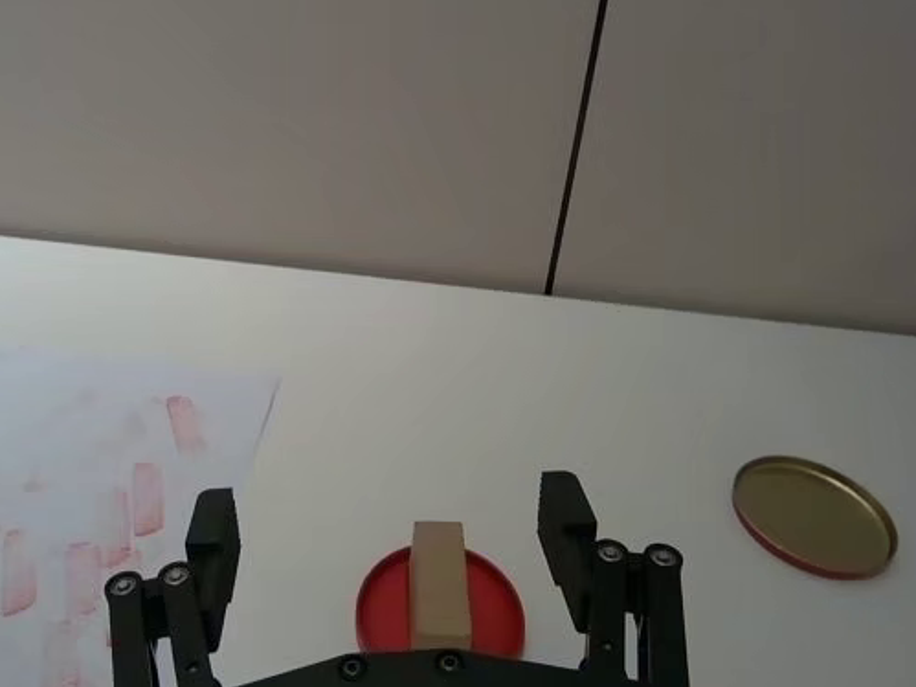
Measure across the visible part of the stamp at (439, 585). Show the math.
Real span: about 1.9 cm
Edges: (412, 585), (467, 585)
Apparent span = 467 - 412 = 55 px
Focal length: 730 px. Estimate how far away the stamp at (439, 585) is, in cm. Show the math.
Depth = focal length * real span / apparent span = 730 * 1.9 / 55 = 25.2 cm
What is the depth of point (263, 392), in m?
0.380
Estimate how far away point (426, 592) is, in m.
0.243
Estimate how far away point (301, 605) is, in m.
0.284
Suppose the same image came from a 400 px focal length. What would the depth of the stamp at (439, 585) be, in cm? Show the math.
Depth = focal length * real span / apparent span = 400 * 1.9 / 55 = 13.8 cm
